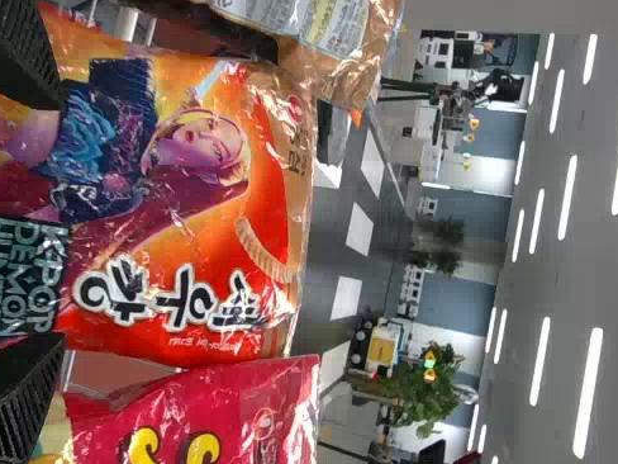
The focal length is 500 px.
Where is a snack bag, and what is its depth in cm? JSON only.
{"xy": [133, 221], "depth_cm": 21.6}
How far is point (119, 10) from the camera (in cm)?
32.8
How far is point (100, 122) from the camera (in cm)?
21.0
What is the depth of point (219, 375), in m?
0.237
